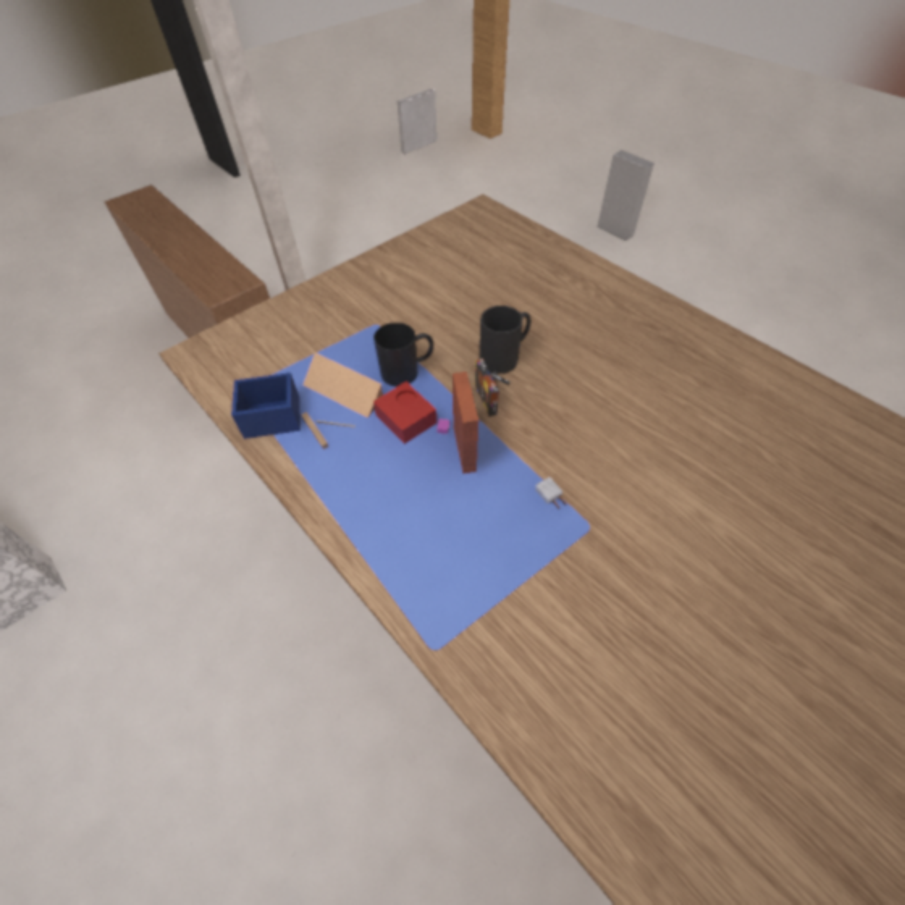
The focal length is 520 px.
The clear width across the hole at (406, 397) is 3.6 cm.
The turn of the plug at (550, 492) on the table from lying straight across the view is 58°.
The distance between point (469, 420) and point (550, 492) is 17.6 cm.
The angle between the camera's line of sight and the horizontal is 54°.
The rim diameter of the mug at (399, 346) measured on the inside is 7.0 cm.
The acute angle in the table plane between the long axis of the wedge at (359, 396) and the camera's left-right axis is 32°.
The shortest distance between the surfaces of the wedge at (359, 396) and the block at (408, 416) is 0.9 cm.
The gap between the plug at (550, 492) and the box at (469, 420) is 9.8 cm.
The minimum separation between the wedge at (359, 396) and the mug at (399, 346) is 3.4 cm.
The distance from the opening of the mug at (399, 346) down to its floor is 8.5 cm.
